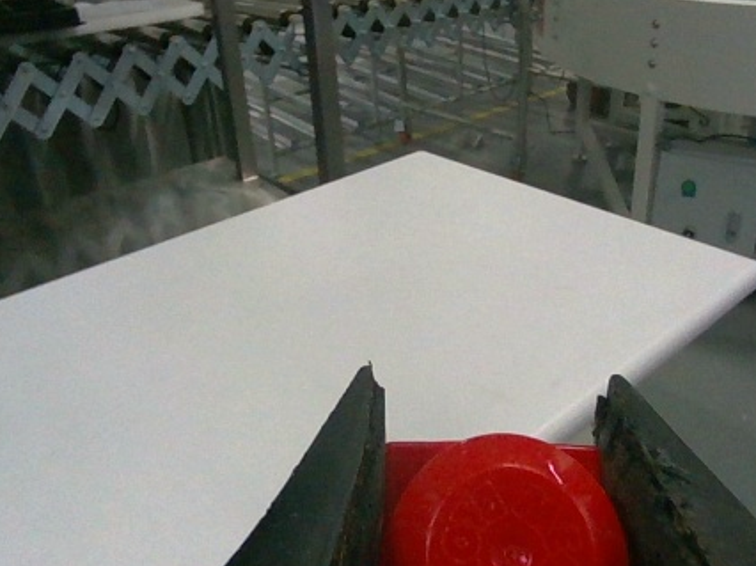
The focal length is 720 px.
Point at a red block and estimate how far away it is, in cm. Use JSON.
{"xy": [501, 547], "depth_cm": 7.3}
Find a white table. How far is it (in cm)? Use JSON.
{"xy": [291, 307], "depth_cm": 65.1}
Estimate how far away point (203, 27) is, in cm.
183.4
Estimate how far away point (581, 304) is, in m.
0.633
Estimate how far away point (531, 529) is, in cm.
7.4
